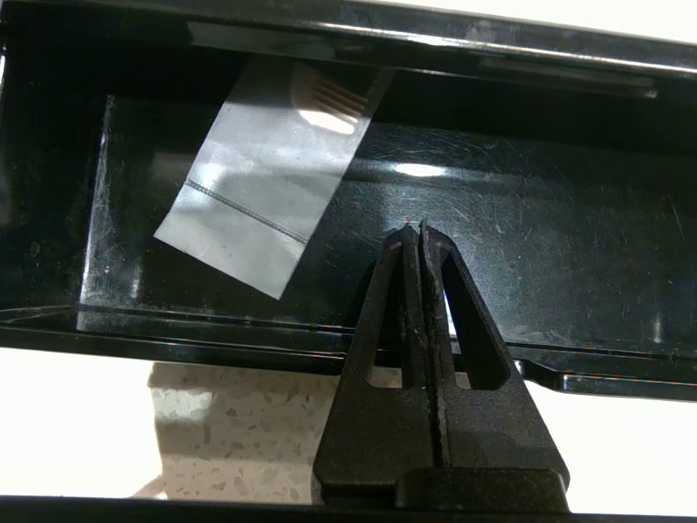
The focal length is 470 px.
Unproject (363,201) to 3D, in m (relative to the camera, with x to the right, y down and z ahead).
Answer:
(0.005, -0.018, 0.145)

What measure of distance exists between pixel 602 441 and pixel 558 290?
0.050 metres

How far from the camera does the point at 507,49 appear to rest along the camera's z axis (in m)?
0.091

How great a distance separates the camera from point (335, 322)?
0.144 m

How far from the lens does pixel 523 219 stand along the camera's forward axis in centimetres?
14.6

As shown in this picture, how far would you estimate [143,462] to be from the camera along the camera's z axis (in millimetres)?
140

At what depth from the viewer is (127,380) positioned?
0.466 ft

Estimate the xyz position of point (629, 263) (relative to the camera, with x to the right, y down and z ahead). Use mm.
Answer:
(90, 1, 146)

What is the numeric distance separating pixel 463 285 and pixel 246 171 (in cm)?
7.5

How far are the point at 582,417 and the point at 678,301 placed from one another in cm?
4.9

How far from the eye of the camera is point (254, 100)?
0.141 metres

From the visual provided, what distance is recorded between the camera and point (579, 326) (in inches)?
5.72

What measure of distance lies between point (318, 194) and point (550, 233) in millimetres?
74

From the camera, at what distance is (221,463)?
140mm

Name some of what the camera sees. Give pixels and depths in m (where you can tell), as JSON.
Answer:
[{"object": "clear packet", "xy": [261, 196]}, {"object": "comb", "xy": [327, 91]}, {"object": "black box", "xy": [566, 240], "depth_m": 0.146}]
